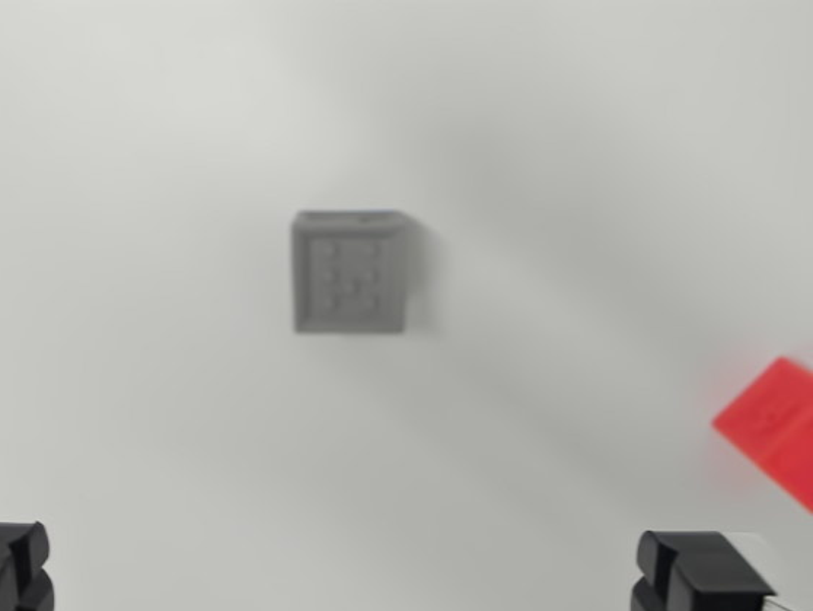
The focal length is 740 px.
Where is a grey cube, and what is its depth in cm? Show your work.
Pixel: (348, 254)
Edge pixels: (295, 271), (404, 271)
Size in the image = 404 − 295 = 109 px
Actual size ≈ 5.2 cm
Depth = focal length × actual size / size in the image = 740 × 5.2 / 109 = 35.3 cm
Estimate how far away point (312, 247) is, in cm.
35.0
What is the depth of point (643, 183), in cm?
39.0
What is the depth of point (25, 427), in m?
0.430
